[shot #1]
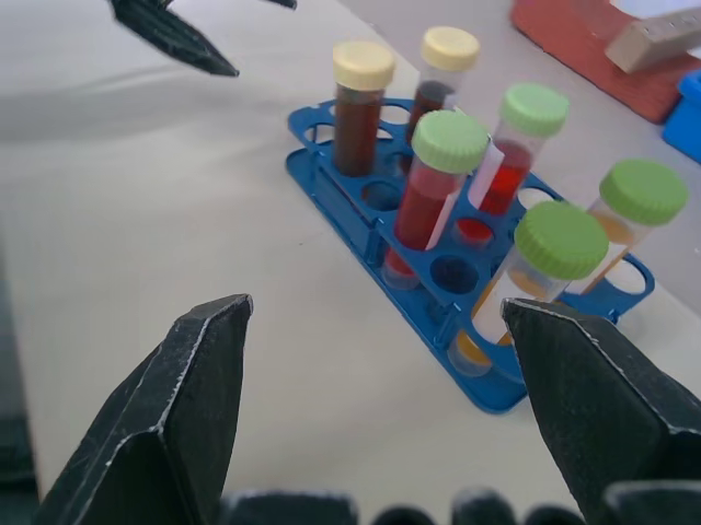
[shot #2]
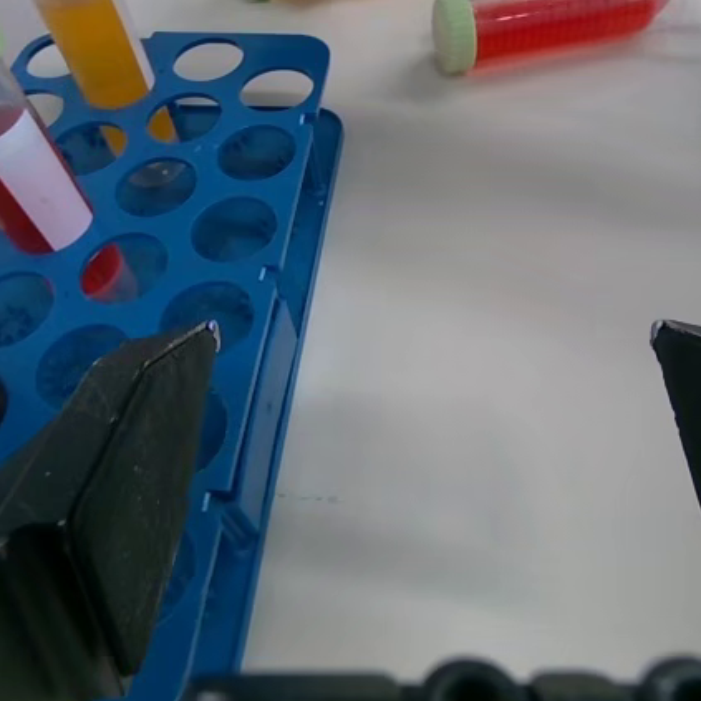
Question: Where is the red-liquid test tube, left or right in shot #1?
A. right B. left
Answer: A.

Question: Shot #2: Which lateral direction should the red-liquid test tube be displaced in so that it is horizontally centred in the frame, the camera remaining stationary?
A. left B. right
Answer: A.

